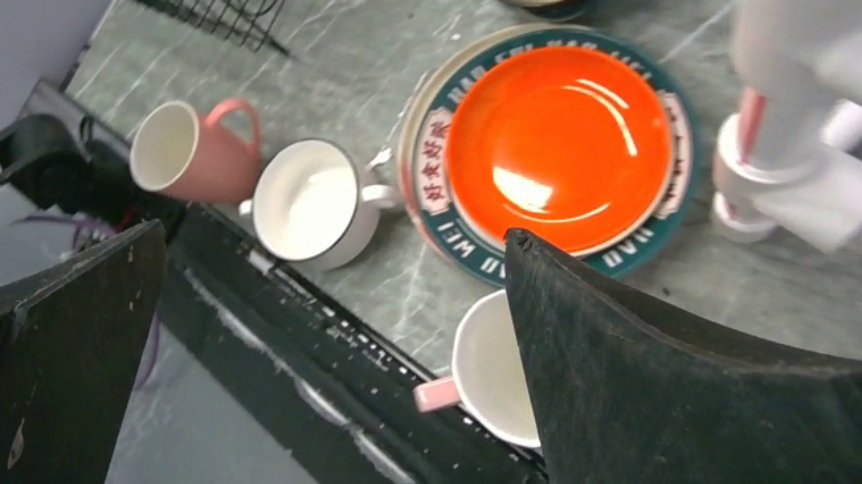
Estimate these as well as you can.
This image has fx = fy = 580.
> Relative to the pink mug seen at 192,163, is steering to the right a move toward or away from it?
away from
> With sorted(objs, key=lambda o: o.x), would the pink mug seen at 192,163 appear after or before a detection at the image's centre column?
before
